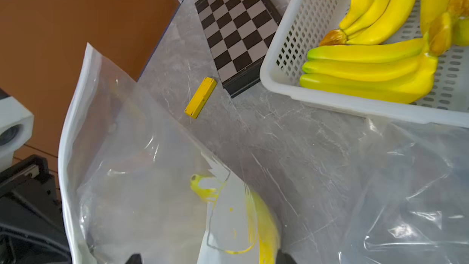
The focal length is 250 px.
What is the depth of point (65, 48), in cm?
65.2
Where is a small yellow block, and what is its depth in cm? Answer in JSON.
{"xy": [200, 96], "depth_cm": 56.4}
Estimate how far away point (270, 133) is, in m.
0.45
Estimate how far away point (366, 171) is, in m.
0.35
